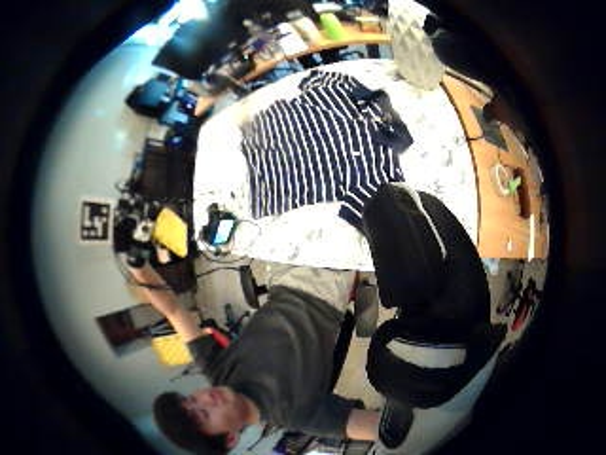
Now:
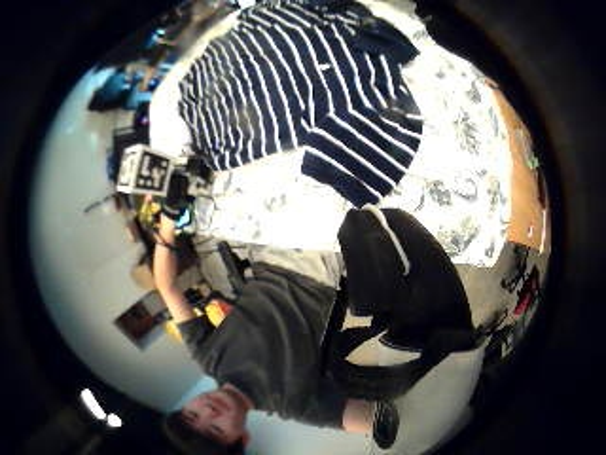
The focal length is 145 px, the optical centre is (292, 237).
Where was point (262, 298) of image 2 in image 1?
[279, 317]
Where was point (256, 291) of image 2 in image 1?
[274, 310]
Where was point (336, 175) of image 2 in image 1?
[358, 219]
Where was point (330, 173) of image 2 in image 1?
[355, 217]
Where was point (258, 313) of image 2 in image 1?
[278, 329]
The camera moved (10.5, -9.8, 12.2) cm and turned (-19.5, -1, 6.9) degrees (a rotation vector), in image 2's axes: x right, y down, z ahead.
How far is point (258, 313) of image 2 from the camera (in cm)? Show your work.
Match in image 1: (278, 329)
Lens distortion: too large to triangulate
Estimated depth ≈ 46.6 cm
